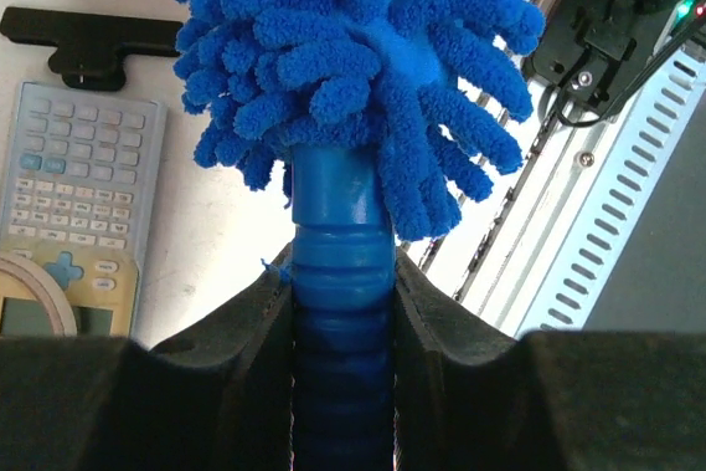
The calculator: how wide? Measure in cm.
8.0 centimeters

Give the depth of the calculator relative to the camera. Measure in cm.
27.2 centimeters

